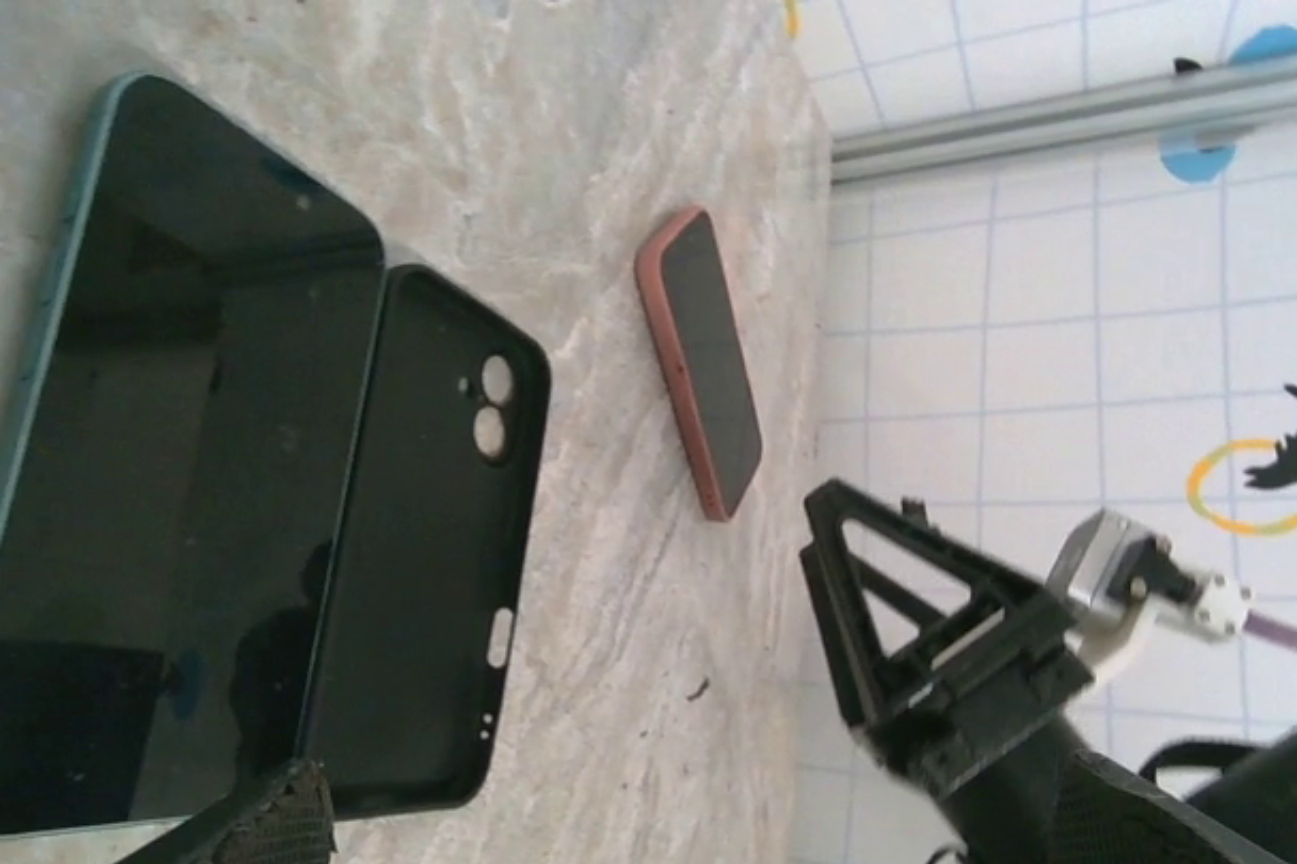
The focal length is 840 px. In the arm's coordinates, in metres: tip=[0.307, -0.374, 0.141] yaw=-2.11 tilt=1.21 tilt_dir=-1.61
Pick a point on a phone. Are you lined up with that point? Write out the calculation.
Phone: at (679, 272)
Going straight down, the gripper lands at: (33, 704)
Offset right in the image ~ 0.261 m
Offset up in the image ~ 0.140 m
Image right, in the arm's axes = (cos(yaw), sin(yaw)) = (cos(-2.11), sin(-2.11)) = (-0.513, -0.858)
Image up, in the arm's axes = (-sin(yaw), cos(yaw)) = (0.858, -0.513)
Move = offset right * image right + offset up * image up = 0.261 * (-0.513, -0.858) + 0.140 * (0.858, -0.513) = (-0.014, -0.296) m
New position = tip + move = (0.307, -0.374) + (-0.014, -0.296) = (0.293, -0.670) m
Length of the move = sqrt((-0.014)**2 + (-0.296)**2) = 0.296 m
Lined up (within 0.02 m)? 0.296 >= 0.02, so no
